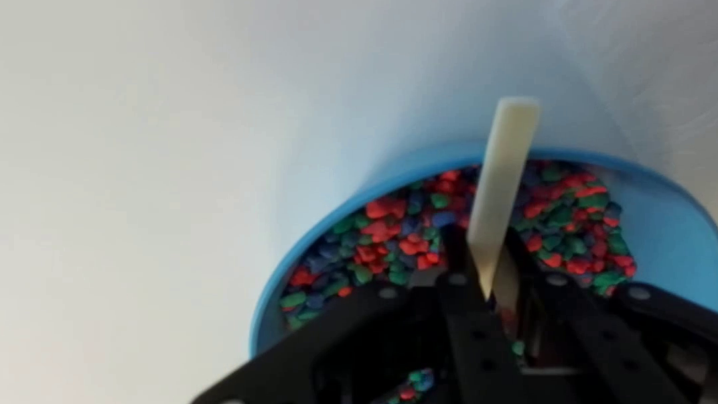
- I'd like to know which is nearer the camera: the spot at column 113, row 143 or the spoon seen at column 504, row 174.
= spoon seen at column 504, row 174
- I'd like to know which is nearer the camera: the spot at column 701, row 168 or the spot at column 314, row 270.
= spot at column 314, row 270
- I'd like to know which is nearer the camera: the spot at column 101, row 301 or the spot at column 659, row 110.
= spot at column 659, row 110
